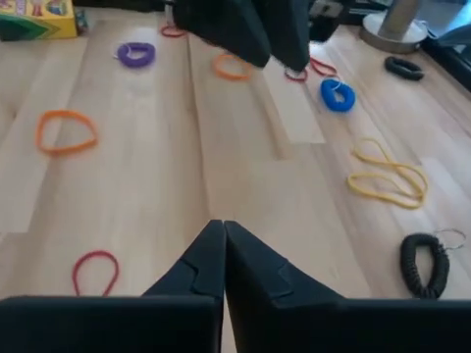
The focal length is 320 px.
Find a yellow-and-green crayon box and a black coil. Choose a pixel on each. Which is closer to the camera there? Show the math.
Yellow-and-green crayon box: pixel (28, 20), depth ~ 40.1 cm
Black coil: pixel (421, 239), depth ~ 25.2 cm
Depths: 25.2 < 40.1
Closer: black coil
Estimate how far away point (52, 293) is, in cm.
20.6
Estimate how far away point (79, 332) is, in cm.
3.6
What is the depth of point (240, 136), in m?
0.326
